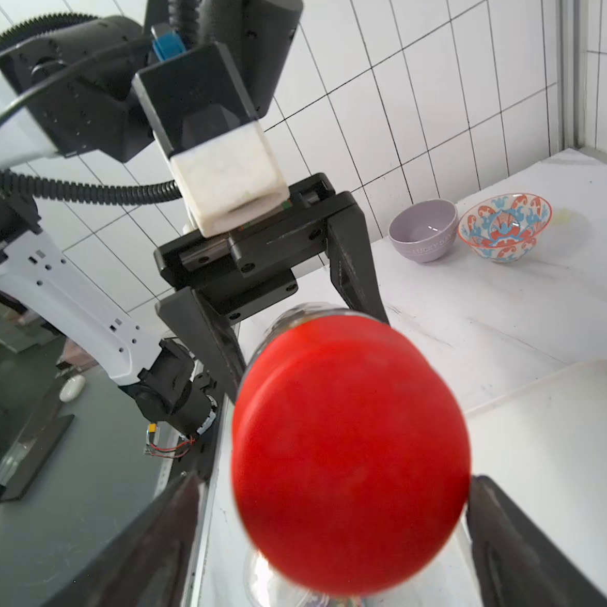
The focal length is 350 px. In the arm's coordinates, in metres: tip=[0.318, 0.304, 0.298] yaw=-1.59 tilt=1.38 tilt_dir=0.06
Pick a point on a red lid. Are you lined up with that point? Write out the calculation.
Red lid: pixel (350, 448)
Where the gripper would land if it went straight down: (332, 495)
Offset right in the picture: about 0.012 m
Offset up in the picture: about 0.000 m
Picture right, in the arm's axes = (cos(yaw), sin(yaw)) = (cos(-1.59), sin(-1.59)) = (-0.019, -1.000)
Picture up, in the arm's axes = (-sin(yaw), cos(yaw)) = (1.000, -0.019)
Move = offset right * picture right + offset up * picture up = 0.012 * (-0.019, -1.000) + 0.000 * (1.000, -0.019) = (0.000, -0.012) m
New position = tip + move = (0.318, 0.304) + (0.000, -0.012) = (0.318, 0.292) m
Length of the move = sqrt(0.000^2 + (-0.012)^2) = 0.012 m
Lined up (within 0.02 m)? 0.012 < 0.02, so yes
